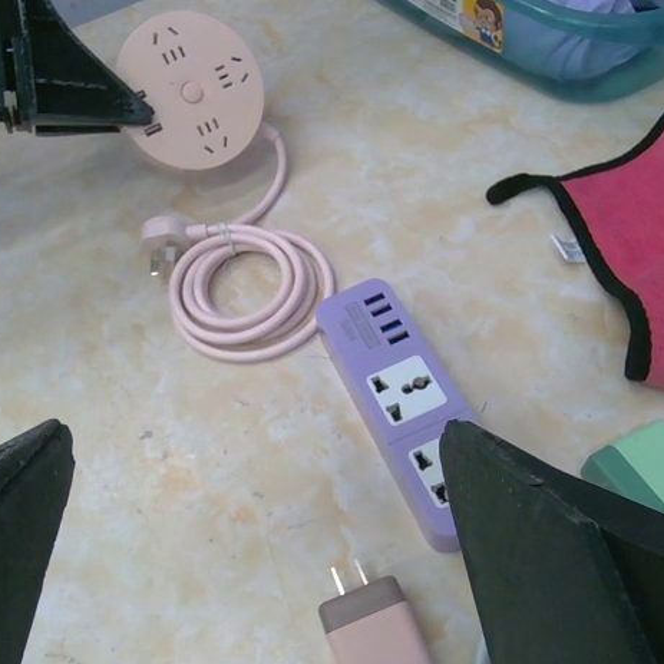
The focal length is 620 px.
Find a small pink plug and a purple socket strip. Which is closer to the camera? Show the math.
Small pink plug: pixel (375, 630), depth ≈ 28.4 cm
Purple socket strip: pixel (393, 380), depth ≈ 34.5 cm
Compare the depths: 28.4 < 34.5
Answer: small pink plug
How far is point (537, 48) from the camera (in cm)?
45.1
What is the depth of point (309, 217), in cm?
46.0
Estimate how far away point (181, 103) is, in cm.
43.7
